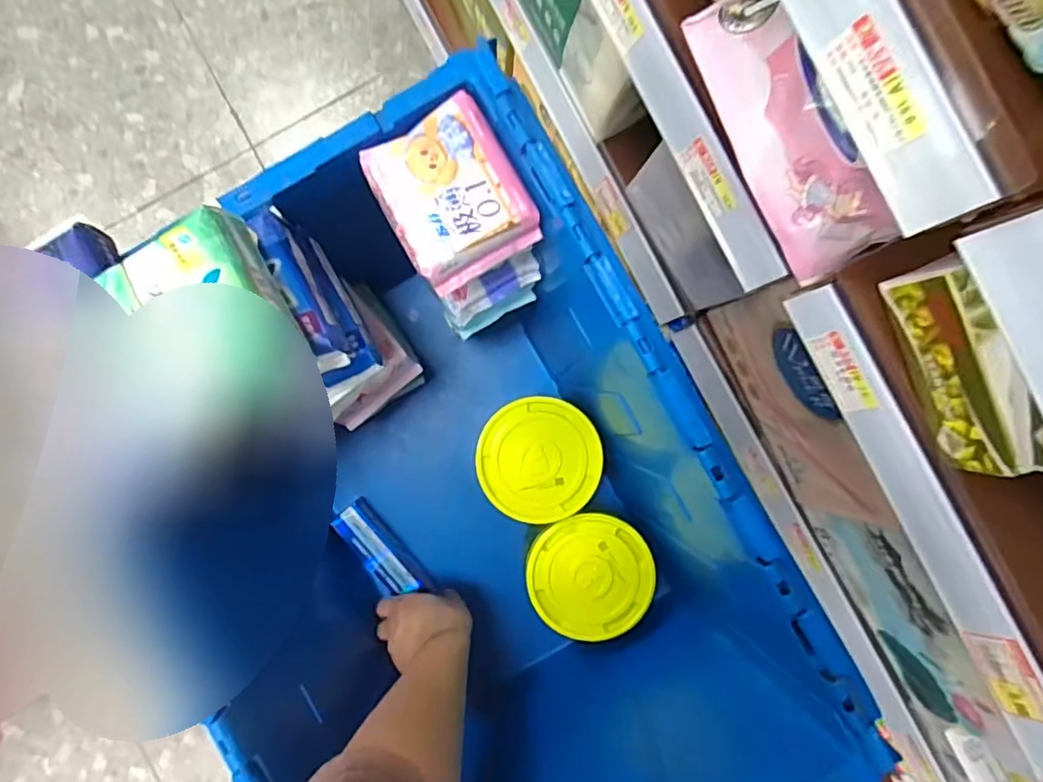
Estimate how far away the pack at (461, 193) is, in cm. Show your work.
Edge pixels: (412, 127), (493, 269)
True span ≈ 11.8 cm
Span in the image = √((493 - 412)² + (269 - 127)²) = 163 px
Focal length ≈ 600 px
Depth = focal length · true span / span in the image = 600 · 11.8 / 163 = 43.4 cm
